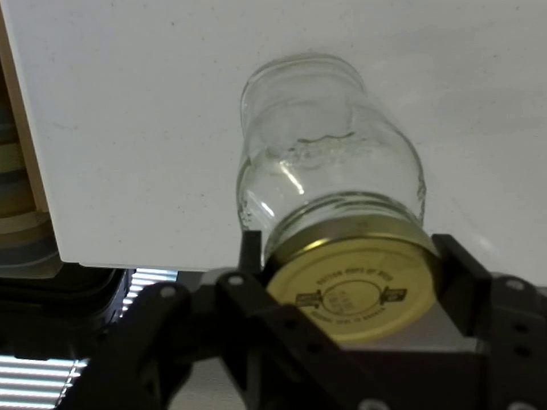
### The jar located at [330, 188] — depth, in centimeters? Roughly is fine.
15 centimeters

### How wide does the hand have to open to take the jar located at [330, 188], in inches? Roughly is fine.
3 inches

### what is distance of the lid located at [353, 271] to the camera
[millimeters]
142 millimeters

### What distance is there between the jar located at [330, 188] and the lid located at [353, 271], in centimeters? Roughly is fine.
3 centimeters

